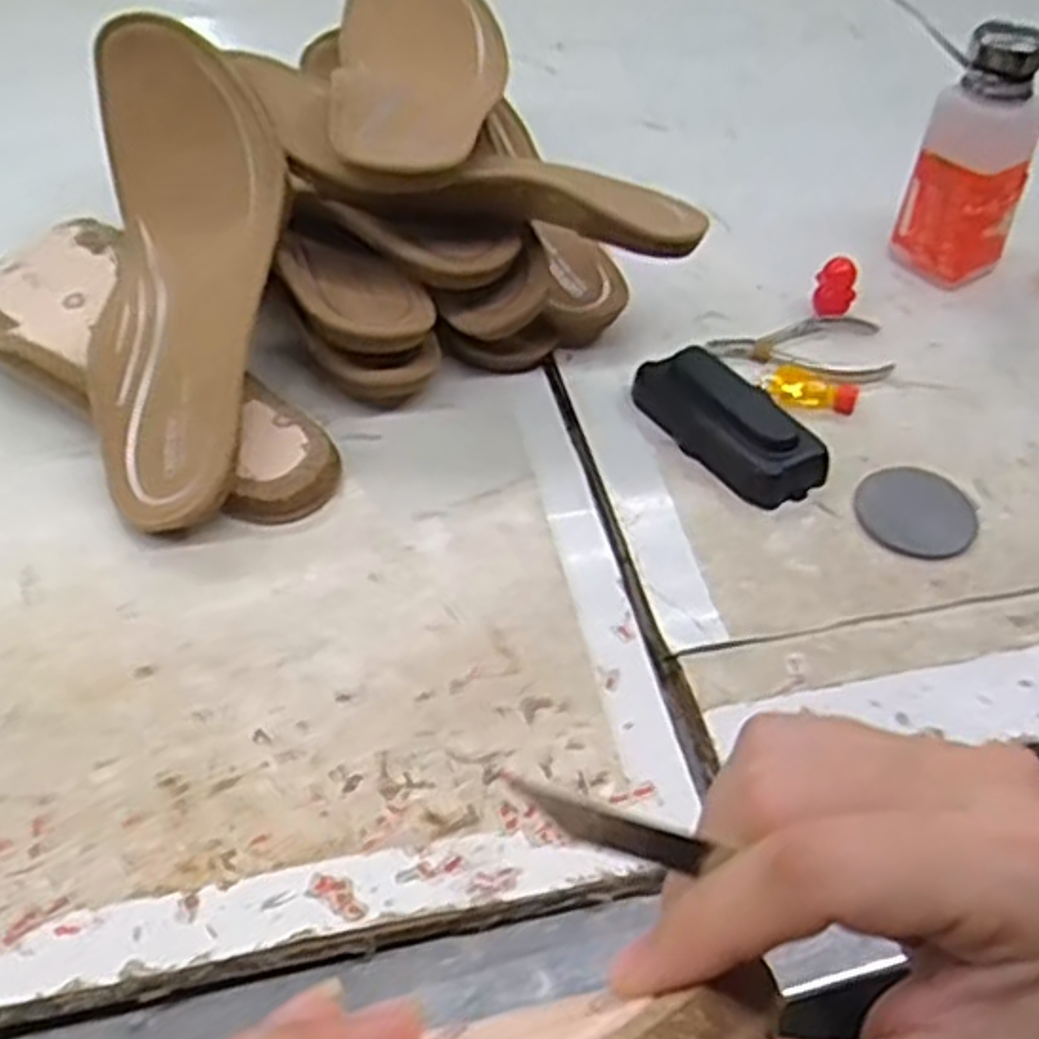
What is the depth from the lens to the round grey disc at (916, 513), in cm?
51.7
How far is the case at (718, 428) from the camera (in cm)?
53.7
